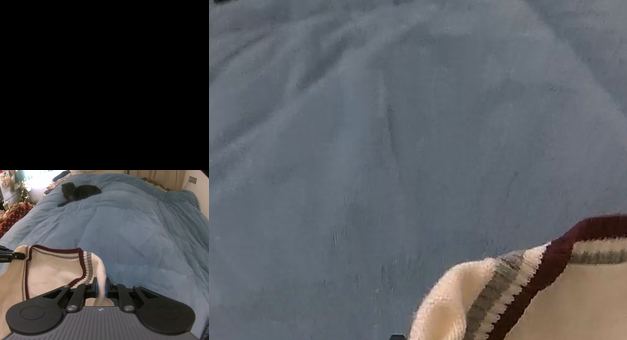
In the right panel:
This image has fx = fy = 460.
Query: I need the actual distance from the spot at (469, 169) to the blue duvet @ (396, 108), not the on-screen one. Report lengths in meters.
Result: 0.070 meters
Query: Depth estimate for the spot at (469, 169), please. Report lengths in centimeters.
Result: 24.3 centimeters
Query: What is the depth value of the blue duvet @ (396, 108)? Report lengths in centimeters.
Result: 28.5 centimeters
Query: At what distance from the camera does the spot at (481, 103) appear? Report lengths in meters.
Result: 0.280 meters
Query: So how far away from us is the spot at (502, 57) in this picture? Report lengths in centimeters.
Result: 31.3 centimeters
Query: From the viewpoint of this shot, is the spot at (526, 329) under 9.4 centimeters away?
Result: No
